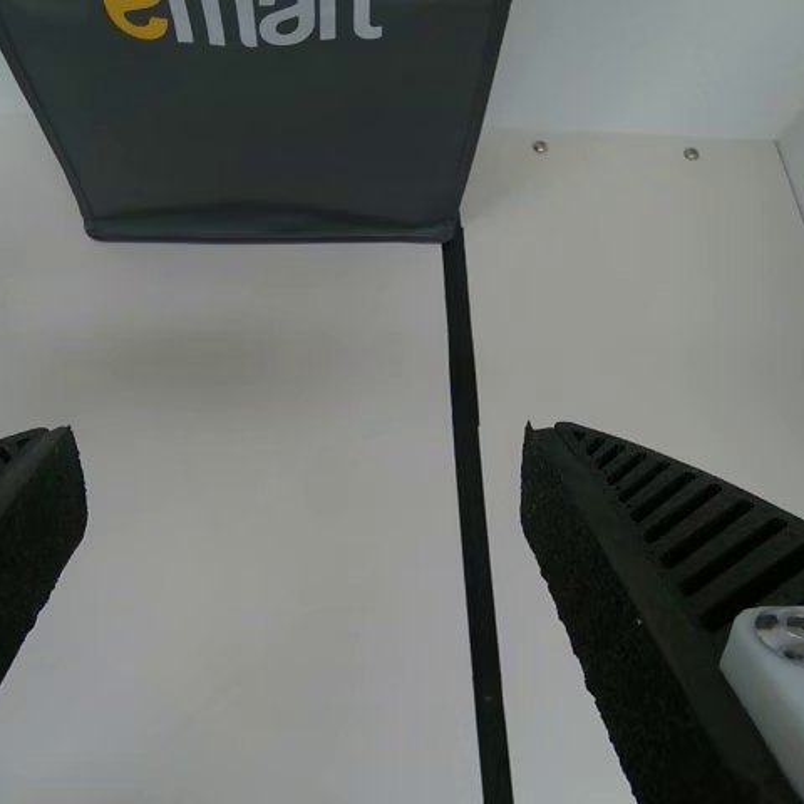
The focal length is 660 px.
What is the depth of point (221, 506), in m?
0.44
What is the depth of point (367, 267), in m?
0.52
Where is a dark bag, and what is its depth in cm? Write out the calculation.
Pixel: (205, 121)
Edges: (39, 120), (481, 120)
Apparent size = 481 - 39 = 442 px
True size ≈ 28.8 cm
Distance from the camera = focal length · true size / apparent size = 660 · 28.8 / 442 = 43.0 cm
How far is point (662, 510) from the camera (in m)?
0.09
